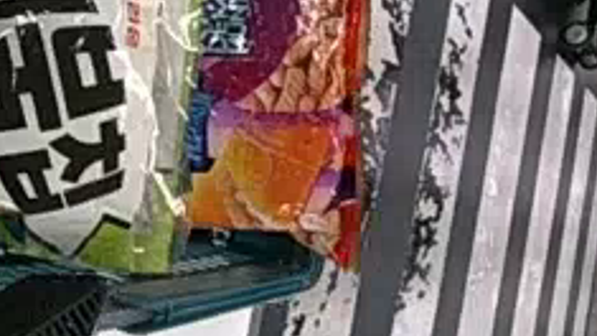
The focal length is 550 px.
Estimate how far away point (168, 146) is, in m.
0.261
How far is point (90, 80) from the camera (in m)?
0.227
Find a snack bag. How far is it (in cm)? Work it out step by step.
Location: (275, 146)
Edge pixels: (195, 97), (357, 102)
Apparent size = sqrt((357 - 195)^2 + (102 - 97)^2) = 162 px
Actual size ≈ 8.2 cm
Distance from the camera = focal length * actual size / apparent size = 550 * 8.2 / 162 = 27.8 cm
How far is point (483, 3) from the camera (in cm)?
271.2
